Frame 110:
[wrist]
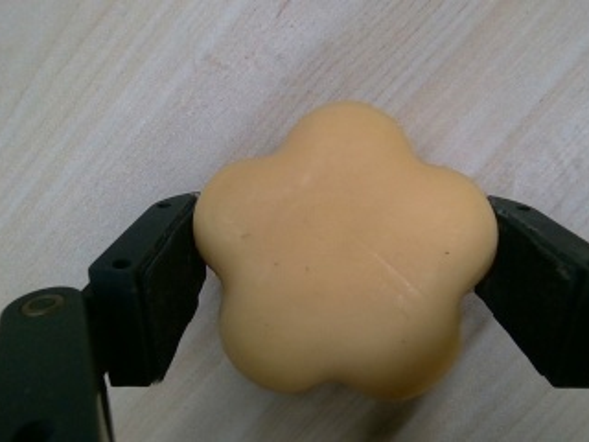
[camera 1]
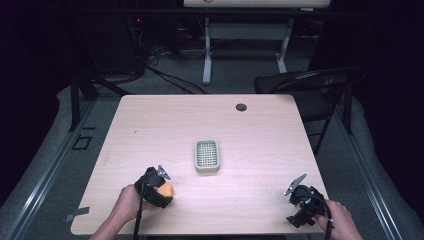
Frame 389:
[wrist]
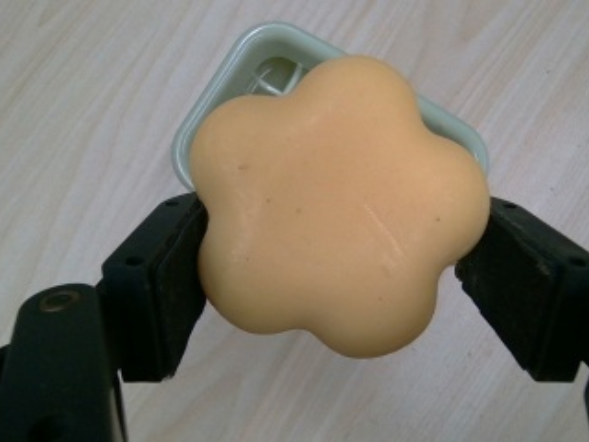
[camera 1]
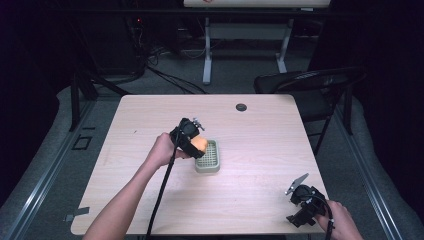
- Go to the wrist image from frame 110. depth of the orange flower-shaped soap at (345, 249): 68 mm
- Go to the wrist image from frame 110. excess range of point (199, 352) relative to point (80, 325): 50 mm
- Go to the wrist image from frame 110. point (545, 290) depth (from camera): 71 mm
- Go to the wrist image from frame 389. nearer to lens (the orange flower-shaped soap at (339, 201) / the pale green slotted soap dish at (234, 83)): the orange flower-shaped soap
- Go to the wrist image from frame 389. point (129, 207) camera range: 202 mm
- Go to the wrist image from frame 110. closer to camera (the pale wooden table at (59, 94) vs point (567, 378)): point (567, 378)
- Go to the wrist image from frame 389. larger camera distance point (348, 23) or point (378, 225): point (348, 23)
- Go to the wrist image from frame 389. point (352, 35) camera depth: 206 mm
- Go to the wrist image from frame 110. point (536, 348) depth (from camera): 75 mm
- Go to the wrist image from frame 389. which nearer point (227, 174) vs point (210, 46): point (227, 174)
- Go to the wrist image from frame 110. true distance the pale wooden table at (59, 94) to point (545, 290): 134 mm
